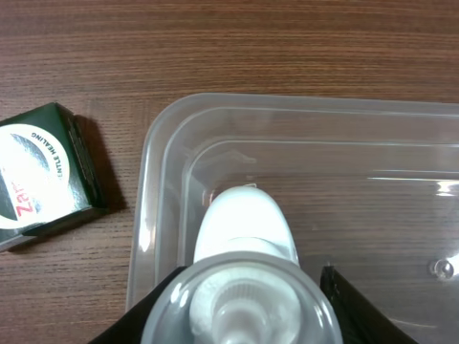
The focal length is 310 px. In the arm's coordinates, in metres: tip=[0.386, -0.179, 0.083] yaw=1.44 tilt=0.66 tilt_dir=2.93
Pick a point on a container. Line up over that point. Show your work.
Container: pixel (414, 186)
Spot straight below the gripper: (255, 282)
Gap right in the image ≈ 0.108 m
Gap up in the image ≈ 0.046 m
Image right, in the arm's axes = (cos(yaw), sin(yaw)) = (cos(1.44), sin(1.44)) = (0.130, 0.991)
Image up, in the arm's axes = (-sin(yaw), cos(yaw)) = (-0.991, 0.130)
Move = gap right × image right + gap up × image up = 0.108 × (0.130, 0.991) + 0.046 × (-0.991, 0.130) = (-0.032, 0.113) m
Goal = tip + move = (0.386, -0.179) + (-0.032, 0.113) = (0.354, -0.066) m
Length of the move = √((-0.032)² + 0.113²) = 0.117 m
Lined up before moving (within 0.02 m)? 0.117 ≥ 0.02, so no
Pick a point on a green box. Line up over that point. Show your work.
Green box: pixel (27, 190)
Spot straight below the gripper: (255, 282)
Gap right in the image ≈ -0.117 m
Gap up in the image ≈ 0.035 m
Image right, in the arm's axes = (cos(yaw), sin(yaw)) = (cos(1.44), sin(1.44)) = (0.130, 0.991)
Image up, in the arm's axes = (-sin(yaw), cos(yaw)) = (-0.991, 0.130)
Move = gap right × image right + gap up × image up = -0.117 × (0.130, 0.991) + 0.035 × (-0.991, 0.130) = (-0.050, -0.111) m
Goal = tip + move = (0.386, -0.179) + (-0.050, -0.111) = (0.336, -0.290) m
Length of the move = √((-0.050)² + (-0.111)²) = 0.122 m
Lined up before moving (within 0.02 m)? 0.122 ≥ 0.02, so no
